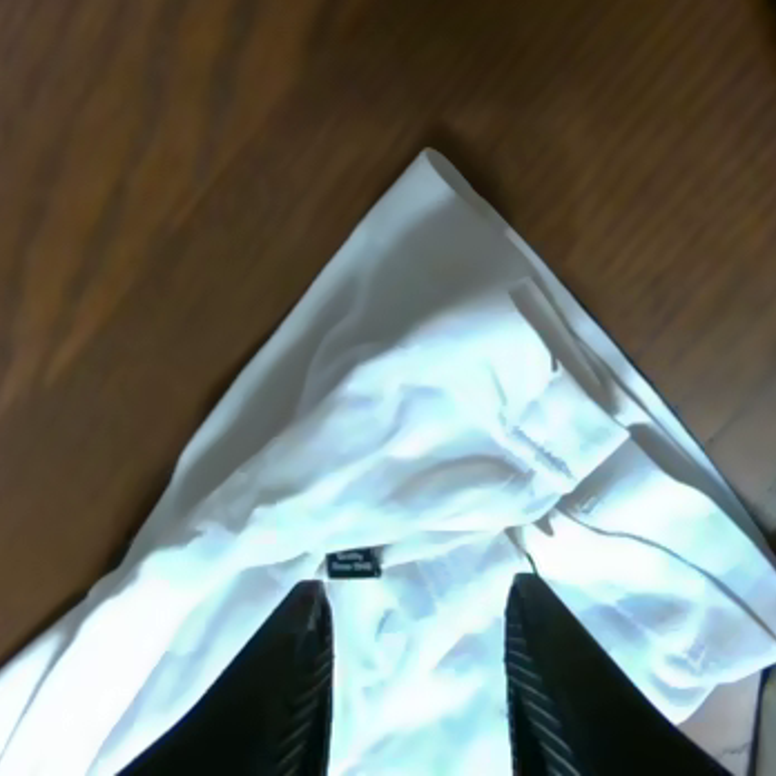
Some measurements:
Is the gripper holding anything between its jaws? No, its jaws are open over the white fabric and are not gripping anything.
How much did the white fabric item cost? The photo can't show that.
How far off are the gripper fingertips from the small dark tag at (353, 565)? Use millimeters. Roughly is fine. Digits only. 132
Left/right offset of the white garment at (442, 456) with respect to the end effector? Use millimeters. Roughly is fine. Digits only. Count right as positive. +8
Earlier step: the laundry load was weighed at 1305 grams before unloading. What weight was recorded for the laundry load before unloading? The laundry load was recorded at 1305 grams.
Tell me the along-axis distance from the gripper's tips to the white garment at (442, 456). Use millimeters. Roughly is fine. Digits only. 100
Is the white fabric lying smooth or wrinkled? The white fabric is wrinkled, with many creases and folds.
